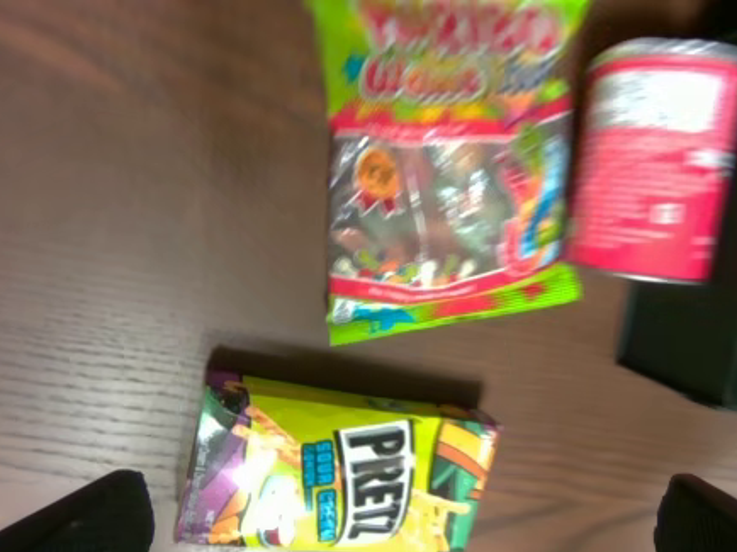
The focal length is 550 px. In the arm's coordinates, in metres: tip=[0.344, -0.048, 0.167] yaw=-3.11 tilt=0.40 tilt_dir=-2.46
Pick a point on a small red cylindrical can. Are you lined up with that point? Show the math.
Small red cylindrical can: pixel (669, 84)
Spot straight below the gripper: (276, 299)
Error right in the picture ≈ 0.160 m
Error up in the picture ≈ 0.097 m
Picture right, in the arm's axes = (cos(yaw), sin(yaw)) = (cos(-3.11), sin(-3.11)) = (-1.000, -0.032)
Picture up, in the arm's axes = (-sin(yaw), cos(yaw)) = (0.032, -1.000)
Move = error right × picture right + error up × picture up = 0.160 × (-1.000, -0.032) + 0.097 × (0.032, -1.000) = (-0.157, -0.102) m
New position = tip + move = (0.344, -0.048) + (-0.157, -0.102) = (0.187, -0.150) m
Distance to move = √((-0.157)² + (-0.102)²) = 0.187 m
Lined up (within 0.02 m)? 0.187 ≥ 0.02, so no
